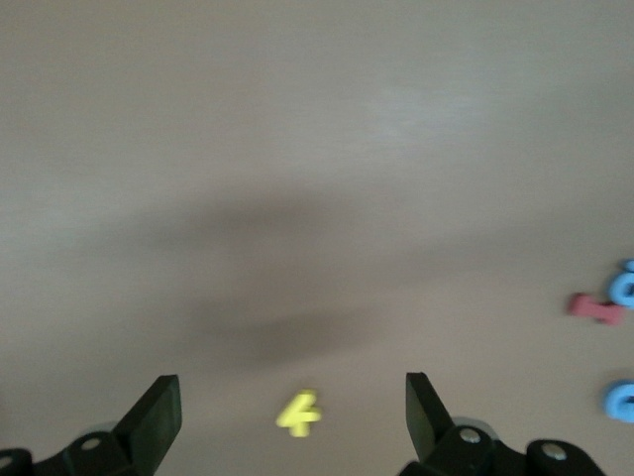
How far do I need to slide sideways to line up with the red letter at (595, 308)? Answer in cm. Format: JSON Count right as positive.

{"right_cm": 20.9}

How far are the pincers' tips from the yellow letter at (299, 414)? Answer in cm. Format: JSON

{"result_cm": 14.6}

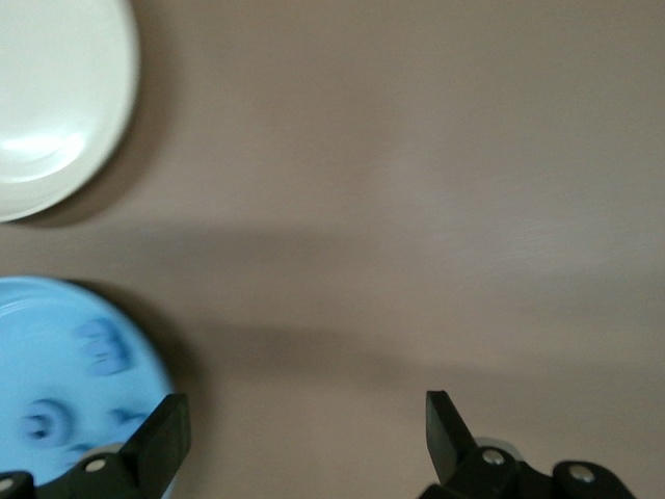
How far do I need to slide sideways to line up with the cream plate at (52, 103)? Answer in cm. Format: JSON Count right as positive.

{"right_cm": -17.9}

